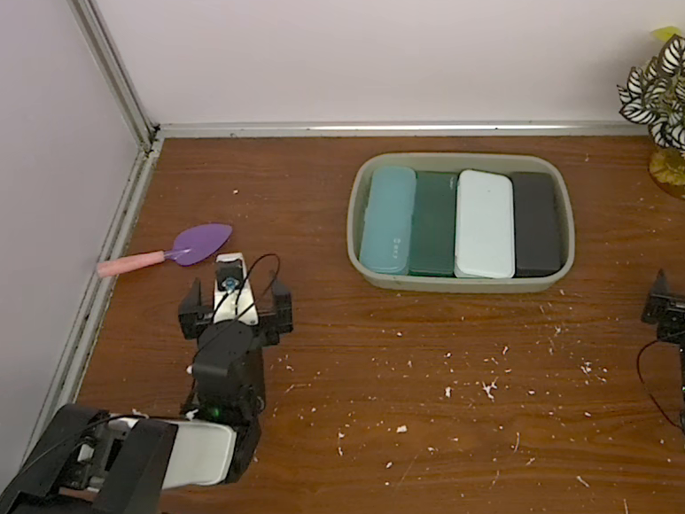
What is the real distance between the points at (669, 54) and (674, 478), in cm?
59.3
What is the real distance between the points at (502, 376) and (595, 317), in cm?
17.5
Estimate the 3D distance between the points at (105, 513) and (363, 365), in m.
0.515
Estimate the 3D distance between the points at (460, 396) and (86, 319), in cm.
62.1
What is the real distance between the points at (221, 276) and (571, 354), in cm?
51.3
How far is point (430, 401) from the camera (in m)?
0.901
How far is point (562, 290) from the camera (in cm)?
100.6
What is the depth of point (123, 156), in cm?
122.2
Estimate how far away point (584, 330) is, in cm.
96.7
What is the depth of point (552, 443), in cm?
86.5
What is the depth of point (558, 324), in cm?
97.5
